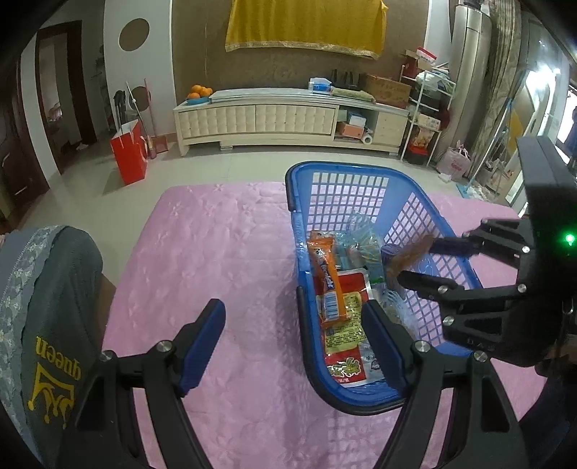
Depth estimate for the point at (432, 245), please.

Approximately 174 mm.

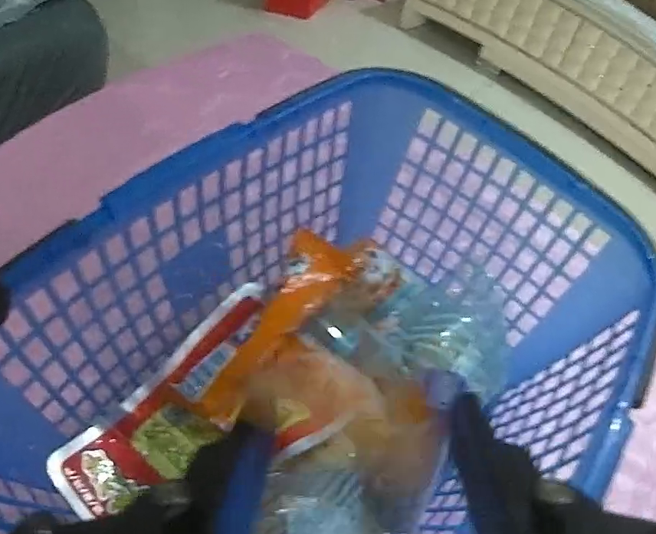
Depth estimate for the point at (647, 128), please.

Approximately 1133 mm.

